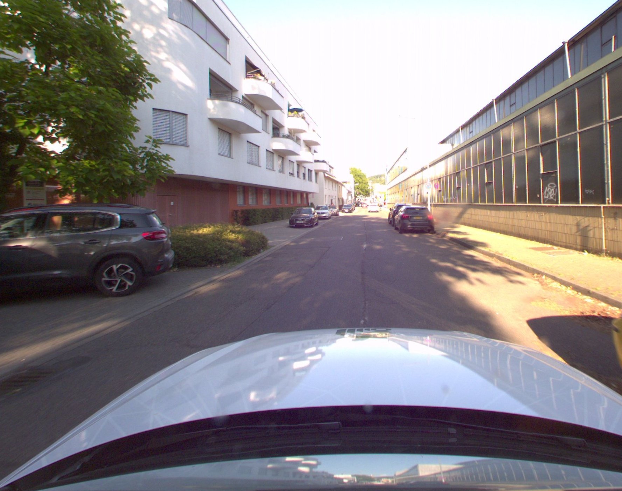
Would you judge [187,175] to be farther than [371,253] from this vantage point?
Yes

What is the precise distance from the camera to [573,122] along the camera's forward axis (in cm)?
788

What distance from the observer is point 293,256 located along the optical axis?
1073cm

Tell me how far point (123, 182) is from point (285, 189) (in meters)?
25.6

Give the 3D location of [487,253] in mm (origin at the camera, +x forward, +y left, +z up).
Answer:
(9476, -5233, -261)

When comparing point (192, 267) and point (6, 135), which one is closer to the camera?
point (192, 267)

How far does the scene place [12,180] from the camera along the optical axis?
10.9 metres

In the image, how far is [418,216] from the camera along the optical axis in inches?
644

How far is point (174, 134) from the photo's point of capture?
16680mm

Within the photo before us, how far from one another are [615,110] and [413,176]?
31.4 metres

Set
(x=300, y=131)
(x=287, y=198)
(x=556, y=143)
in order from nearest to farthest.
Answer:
(x=556, y=143)
(x=300, y=131)
(x=287, y=198)

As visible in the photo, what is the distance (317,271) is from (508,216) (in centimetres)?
878

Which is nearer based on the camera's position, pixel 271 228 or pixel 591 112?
pixel 591 112

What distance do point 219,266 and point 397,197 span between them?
51715 mm

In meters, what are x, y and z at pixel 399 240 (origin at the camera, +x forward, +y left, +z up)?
(13.68, -3.67, 0.21)

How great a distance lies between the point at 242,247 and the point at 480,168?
1172 centimetres

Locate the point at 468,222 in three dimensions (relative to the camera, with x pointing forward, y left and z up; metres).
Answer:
(17.30, -8.54, 1.17)

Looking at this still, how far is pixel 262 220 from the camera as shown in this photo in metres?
29.3

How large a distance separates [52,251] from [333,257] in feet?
19.9

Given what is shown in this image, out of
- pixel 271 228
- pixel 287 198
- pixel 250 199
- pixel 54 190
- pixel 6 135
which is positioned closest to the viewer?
pixel 6 135

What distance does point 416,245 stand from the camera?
11.9 meters

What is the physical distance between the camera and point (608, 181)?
683 cm

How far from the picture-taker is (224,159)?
67.8ft
